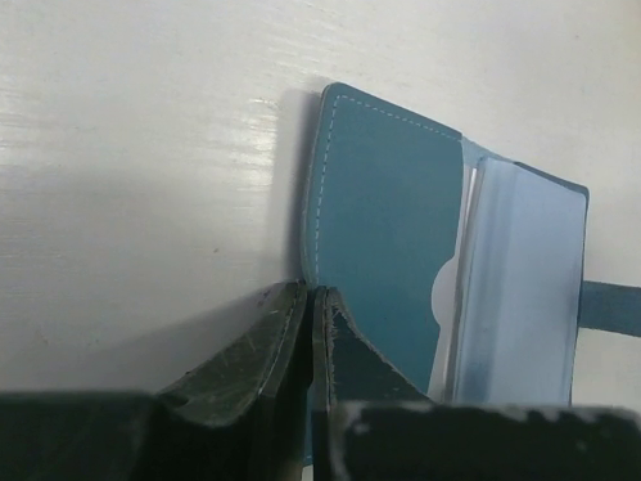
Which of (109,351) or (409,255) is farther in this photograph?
(409,255)

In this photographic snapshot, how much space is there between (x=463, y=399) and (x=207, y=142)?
0.12 metres

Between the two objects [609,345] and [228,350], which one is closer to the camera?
[228,350]

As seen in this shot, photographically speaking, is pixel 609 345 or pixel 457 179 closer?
pixel 457 179

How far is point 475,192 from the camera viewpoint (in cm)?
19.7

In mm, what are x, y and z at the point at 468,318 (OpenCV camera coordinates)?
(52, 27, 194)

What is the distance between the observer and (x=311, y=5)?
0.505 ft

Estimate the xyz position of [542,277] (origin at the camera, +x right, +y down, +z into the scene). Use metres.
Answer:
(0.088, 0.014, 0.218)

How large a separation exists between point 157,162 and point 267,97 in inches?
1.40

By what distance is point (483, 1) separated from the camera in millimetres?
203

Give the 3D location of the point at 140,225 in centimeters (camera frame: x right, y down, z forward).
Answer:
(-4.1, -0.3, 12.7)

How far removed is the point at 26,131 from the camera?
111mm

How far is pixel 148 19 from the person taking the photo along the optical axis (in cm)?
12.6

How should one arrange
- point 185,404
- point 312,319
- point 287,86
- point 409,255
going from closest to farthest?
1. point 185,404
2. point 312,319
3. point 287,86
4. point 409,255

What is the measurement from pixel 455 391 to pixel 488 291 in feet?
0.12

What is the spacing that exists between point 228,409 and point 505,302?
156 mm

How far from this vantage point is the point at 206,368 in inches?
3.55

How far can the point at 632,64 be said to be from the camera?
11.13 inches

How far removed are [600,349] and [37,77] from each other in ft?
0.88

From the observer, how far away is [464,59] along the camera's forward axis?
0.20 meters

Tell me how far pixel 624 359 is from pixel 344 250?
21.3 centimetres

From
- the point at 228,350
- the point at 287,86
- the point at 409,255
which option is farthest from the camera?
the point at 409,255

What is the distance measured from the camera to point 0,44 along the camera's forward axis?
4.25 inches
